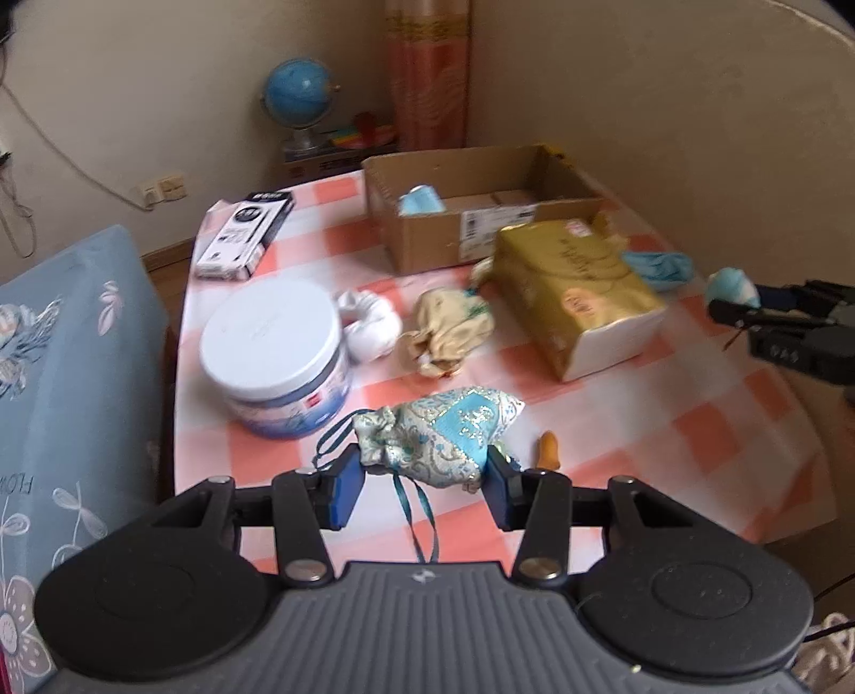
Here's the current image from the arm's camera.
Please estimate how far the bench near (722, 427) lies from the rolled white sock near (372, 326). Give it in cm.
The distance is about 30.5 cm.
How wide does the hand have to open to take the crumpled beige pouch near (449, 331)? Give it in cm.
The crumpled beige pouch near (449, 331): about 6.0 cm.
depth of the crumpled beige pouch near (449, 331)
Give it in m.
Roughly 0.295 m.
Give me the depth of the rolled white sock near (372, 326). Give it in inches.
11.4 in.
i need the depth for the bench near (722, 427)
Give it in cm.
Around 26.6 cm.
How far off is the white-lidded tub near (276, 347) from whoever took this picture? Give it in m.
Its depth is about 0.238 m.
